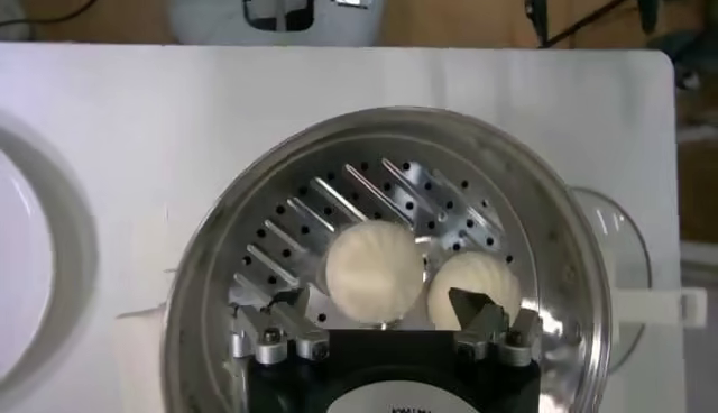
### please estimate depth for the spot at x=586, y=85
About 53.4 centimetres

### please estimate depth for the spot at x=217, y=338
About 26.8 centimetres

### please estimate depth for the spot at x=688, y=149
About 134.9 centimetres

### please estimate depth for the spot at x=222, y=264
About 26.9 centimetres

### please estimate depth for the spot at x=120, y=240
About 39.1 centimetres

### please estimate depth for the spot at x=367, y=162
About 29.3 centimetres

